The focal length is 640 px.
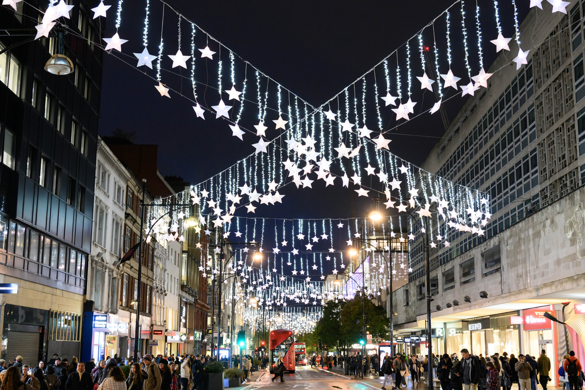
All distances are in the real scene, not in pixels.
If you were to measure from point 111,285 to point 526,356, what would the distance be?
25.6 m

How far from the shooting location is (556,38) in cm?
3512

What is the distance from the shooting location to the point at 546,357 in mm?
25469

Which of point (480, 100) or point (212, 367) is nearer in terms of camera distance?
point (212, 367)

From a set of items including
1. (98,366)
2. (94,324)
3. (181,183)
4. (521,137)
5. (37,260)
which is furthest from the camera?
(181,183)

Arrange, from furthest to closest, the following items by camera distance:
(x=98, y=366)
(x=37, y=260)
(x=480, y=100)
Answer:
(x=480, y=100), (x=37, y=260), (x=98, y=366)

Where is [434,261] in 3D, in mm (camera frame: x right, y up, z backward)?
(14506, -6794, -65250)

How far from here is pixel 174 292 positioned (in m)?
64.8

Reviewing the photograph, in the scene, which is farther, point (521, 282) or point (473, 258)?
point (473, 258)

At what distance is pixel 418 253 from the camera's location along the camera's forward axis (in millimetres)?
73188

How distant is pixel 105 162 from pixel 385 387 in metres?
21.1

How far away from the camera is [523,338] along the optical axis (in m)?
37.8

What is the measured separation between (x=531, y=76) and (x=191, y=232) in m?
45.8

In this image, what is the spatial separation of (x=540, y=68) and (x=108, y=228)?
27889 mm

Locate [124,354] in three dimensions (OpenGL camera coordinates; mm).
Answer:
(-11523, -10917, -43844)

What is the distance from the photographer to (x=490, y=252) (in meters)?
42.3

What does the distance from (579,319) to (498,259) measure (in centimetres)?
1253

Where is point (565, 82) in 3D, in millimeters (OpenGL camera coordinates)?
(14573, 6004, -34188)

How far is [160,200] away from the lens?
5562 centimetres

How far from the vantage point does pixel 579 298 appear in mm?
30391

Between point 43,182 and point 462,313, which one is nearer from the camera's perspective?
point 43,182

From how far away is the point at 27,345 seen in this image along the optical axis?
26.9 meters

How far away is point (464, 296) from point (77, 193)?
29250 millimetres
